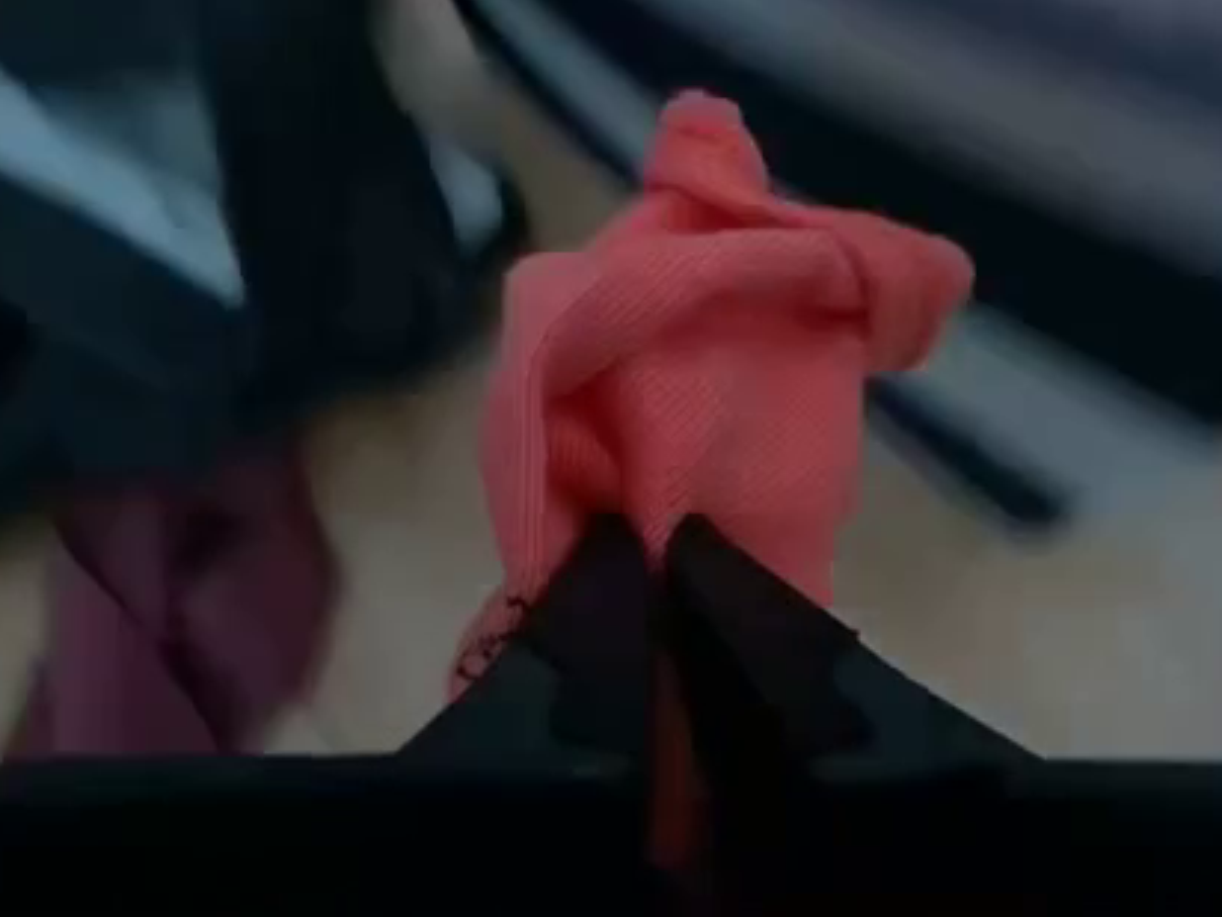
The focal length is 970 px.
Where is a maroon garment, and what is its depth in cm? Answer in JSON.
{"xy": [197, 574], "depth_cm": 35.4}
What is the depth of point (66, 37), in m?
0.349
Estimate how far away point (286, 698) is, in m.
0.359
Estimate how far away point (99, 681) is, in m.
0.325
